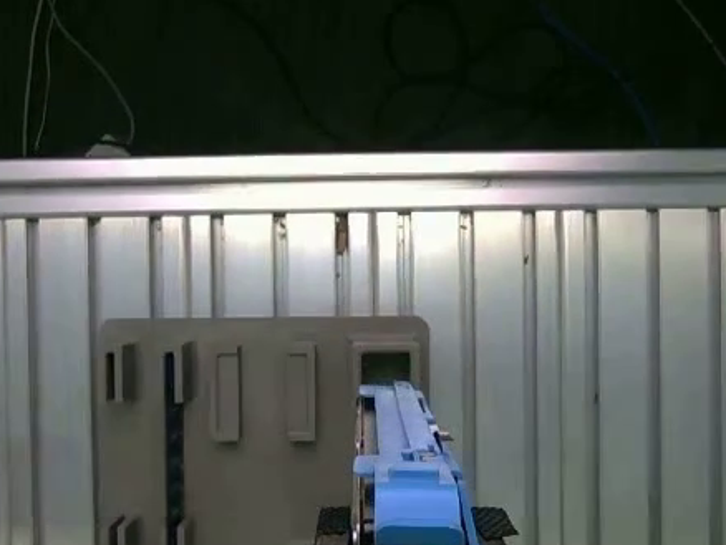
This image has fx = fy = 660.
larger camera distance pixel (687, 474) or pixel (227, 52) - pixel (227, 52)
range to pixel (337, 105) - 1.28 m
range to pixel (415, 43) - 1.27 m
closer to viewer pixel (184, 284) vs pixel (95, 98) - pixel (184, 284)
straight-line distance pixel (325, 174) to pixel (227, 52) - 0.97 m
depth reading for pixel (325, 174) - 0.42 m
